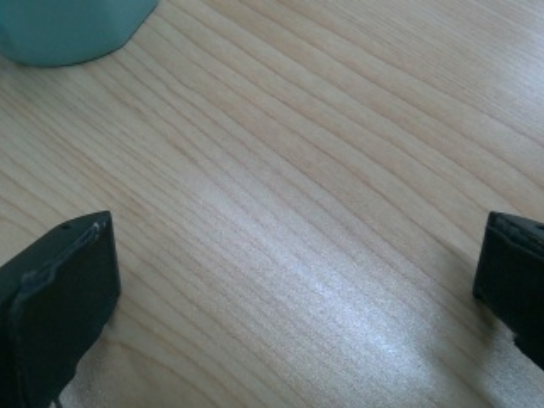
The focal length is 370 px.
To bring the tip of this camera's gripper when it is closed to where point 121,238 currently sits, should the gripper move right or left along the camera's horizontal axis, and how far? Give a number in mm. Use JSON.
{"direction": "left", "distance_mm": 48}

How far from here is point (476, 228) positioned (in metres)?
0.106

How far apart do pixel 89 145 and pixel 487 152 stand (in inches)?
4.98

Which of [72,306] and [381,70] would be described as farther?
[381,70]

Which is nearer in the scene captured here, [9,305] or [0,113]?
[9,305]

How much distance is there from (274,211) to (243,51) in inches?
2.61

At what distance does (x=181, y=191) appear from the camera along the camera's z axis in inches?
4.32

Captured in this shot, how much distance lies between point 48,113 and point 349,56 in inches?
4.22

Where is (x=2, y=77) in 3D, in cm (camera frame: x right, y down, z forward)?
(-9.7, -4.6, 12.9)

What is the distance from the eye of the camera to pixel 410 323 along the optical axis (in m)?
0.094

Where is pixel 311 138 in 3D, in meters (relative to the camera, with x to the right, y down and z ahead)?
(0.013, -0.021, 0.119)

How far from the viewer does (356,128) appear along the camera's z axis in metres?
0.121

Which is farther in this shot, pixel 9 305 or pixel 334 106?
pixel 334 106

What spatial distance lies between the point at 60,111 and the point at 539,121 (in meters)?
0.160

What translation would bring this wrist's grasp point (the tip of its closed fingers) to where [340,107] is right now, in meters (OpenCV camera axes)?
(0.017, -0.039, 0.012)

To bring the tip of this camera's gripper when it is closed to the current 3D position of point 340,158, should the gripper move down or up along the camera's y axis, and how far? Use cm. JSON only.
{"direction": "up", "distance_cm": 2.0}

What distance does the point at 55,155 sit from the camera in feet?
0.377

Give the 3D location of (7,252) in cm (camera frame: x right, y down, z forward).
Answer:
(-7.3, 1.3, 10.0)

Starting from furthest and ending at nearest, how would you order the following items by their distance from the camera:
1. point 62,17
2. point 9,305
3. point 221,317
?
1. point 62,17
2. point 221,317
3. point 9,305

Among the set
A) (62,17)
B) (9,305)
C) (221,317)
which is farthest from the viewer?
(62,17)

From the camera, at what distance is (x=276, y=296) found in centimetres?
9.7

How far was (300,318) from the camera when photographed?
9.4 centimetres

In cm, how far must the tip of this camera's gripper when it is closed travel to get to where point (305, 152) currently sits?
2.3

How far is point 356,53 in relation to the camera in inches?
5.38

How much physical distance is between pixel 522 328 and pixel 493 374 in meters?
0.022

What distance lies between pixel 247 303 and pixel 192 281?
0.051ft

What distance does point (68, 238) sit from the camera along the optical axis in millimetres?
67
